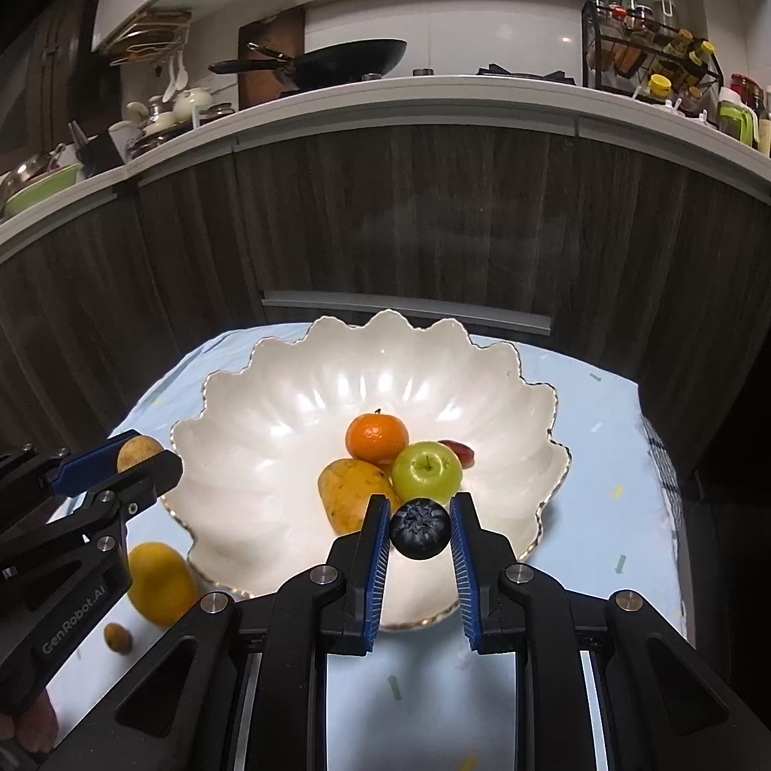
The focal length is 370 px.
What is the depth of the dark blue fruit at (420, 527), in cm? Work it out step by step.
Physical size ≈ 2.0 cm
Edges: (420, 497), (420, 559)
Apparent size = 559 - 497 = 62 px
Depth = focal length * physical size / apparent size = 370 * 2.0 / 62 = 11.9 cm
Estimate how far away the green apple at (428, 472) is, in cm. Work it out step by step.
Physical size ≈ 4.7 cm
Edges: (391, 470), (462, 475)
Apparent size = sqrt((462 - 391)^2 + (475 - 470)^2) = 71 px
Depth = focal length * physical size / apparent size = 370 * 4.7 / 71 = 24.5 cm
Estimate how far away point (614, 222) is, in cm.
43.6
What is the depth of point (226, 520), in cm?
22.6
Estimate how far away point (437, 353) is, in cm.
33.1
